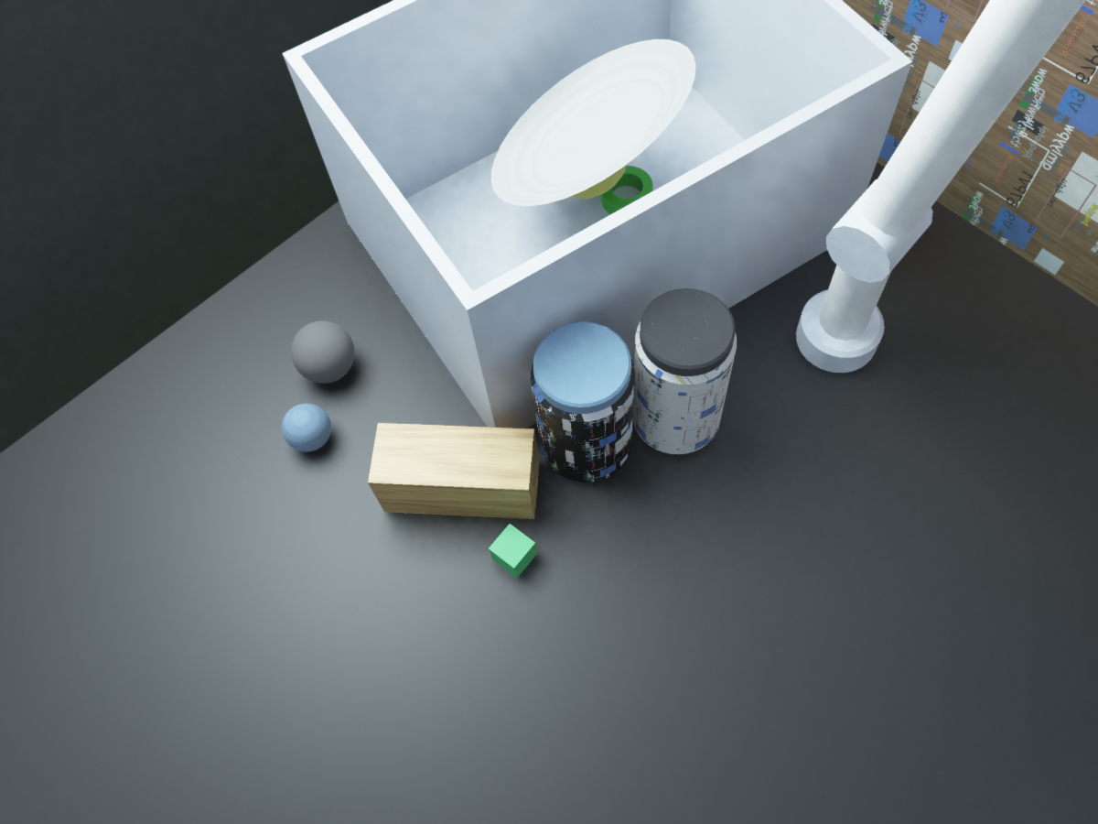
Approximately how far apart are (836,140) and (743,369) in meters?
0.215

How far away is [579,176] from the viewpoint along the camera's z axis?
0.830 m

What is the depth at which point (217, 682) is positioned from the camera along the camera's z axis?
2.598 ft

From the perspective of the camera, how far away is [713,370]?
0.739 m

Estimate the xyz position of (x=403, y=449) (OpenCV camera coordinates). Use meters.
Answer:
(-0.120, 0.030, 0.804)

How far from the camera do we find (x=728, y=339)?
73.2 cm

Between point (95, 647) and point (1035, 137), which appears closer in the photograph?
point (95, 647)

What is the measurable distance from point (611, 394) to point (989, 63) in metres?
0.323

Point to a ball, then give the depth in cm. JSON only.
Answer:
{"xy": [322, 352], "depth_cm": 86.6}

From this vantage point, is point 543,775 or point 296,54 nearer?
point 543,775

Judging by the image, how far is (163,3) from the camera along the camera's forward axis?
1026 millimetres

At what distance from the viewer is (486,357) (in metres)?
0.742

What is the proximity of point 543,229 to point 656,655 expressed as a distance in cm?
43.2

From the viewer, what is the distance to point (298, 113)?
4.134ft

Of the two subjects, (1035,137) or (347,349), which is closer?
(347,349)

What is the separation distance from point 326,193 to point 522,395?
2.323 feet

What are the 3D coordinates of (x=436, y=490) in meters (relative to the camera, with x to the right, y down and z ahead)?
(-0.091, 0.063, 0.796)

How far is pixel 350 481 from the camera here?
86.6 centimetres
